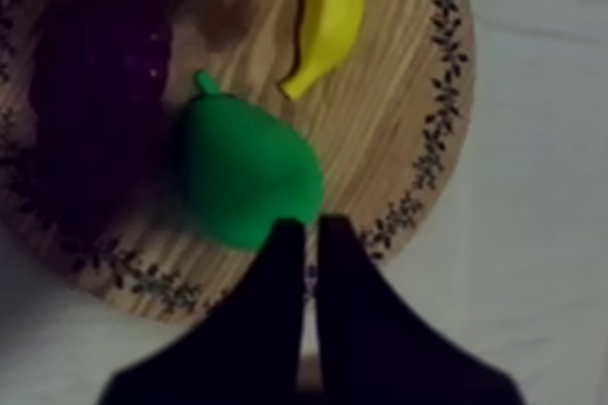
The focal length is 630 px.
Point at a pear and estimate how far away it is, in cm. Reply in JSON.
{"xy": [247, 160], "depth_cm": 28.0}
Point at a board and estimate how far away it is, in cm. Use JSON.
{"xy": [379, 118], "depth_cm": 37.1}
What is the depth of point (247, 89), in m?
0.335
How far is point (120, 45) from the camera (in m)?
0.255
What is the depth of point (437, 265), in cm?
40.5
